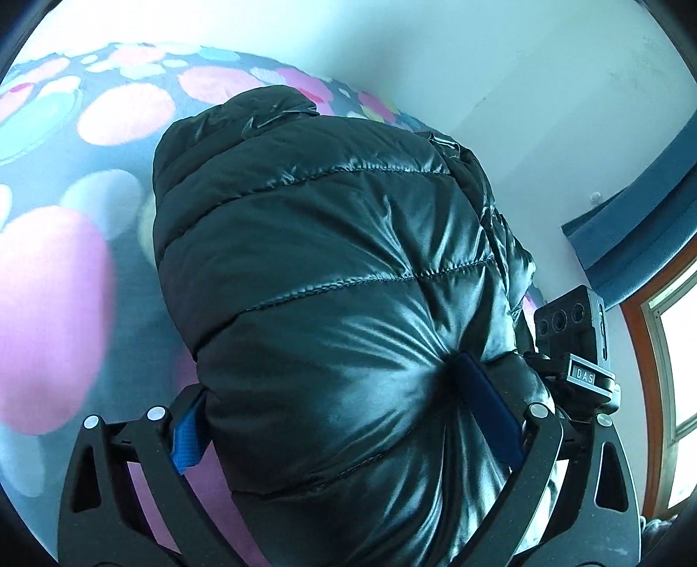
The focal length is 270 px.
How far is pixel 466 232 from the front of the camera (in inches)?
4.52

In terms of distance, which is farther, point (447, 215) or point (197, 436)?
point (447, 215)

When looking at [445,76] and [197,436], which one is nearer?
[197,436]

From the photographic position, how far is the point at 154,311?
0.14 metres

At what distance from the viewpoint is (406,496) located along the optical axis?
6.8cm

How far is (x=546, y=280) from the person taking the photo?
65.4 centimetres

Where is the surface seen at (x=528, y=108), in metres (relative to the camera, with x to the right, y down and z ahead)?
(0.606, -0.587, 0.615)

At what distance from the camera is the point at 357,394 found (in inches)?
3.03

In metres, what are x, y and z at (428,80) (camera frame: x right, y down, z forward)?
(0.242, -0.621, 0.636)

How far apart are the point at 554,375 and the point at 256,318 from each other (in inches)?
6.34

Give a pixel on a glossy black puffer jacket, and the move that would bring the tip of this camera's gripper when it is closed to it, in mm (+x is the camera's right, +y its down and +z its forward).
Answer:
[327, 262], offset (-7, -41, -43)

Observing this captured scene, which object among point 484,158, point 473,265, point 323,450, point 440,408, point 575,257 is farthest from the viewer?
point 484,158

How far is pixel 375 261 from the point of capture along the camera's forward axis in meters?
0.10

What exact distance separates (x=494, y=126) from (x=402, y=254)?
37.91 inches

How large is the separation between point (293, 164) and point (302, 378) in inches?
3.03

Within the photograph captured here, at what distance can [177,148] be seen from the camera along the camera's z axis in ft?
0.35

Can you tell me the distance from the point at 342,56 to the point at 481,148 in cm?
57.1

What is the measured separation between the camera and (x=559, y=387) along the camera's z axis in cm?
11.4

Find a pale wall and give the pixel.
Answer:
(479, 66)
